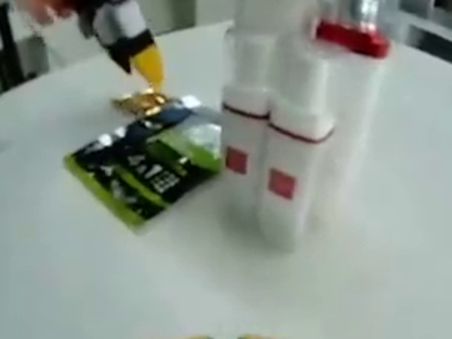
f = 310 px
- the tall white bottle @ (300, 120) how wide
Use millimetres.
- It's about 28 mm across.
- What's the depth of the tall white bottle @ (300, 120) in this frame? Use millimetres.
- 132 mm.
